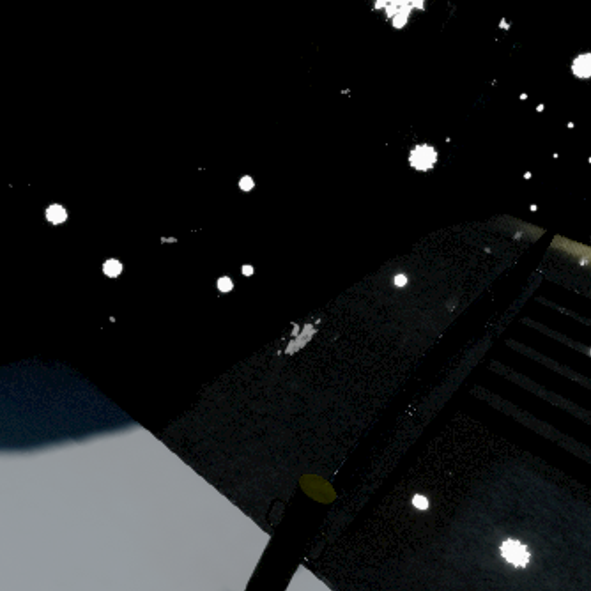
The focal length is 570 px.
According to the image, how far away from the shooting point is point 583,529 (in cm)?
635

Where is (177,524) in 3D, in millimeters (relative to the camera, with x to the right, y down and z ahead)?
(-883, 1653, 4027)

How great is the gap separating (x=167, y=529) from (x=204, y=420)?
134 cm

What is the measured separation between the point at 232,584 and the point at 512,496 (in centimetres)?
366

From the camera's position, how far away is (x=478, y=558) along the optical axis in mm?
5254

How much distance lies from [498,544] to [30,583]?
4118 millimetres

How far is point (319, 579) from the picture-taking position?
4.27 metres

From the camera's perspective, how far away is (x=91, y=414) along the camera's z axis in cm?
463

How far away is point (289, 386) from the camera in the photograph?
588 centimetres

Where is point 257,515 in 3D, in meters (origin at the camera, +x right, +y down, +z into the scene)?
(-0.35, 1.75, 4.55)

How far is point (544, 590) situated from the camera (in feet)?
17.2

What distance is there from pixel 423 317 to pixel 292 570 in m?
4.80

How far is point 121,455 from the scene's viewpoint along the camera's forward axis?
4.38 meters

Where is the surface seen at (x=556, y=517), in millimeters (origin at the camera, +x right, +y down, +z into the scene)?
(2540, 2250, 6357)

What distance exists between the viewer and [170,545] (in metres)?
3.84

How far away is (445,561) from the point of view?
5028 millimetres
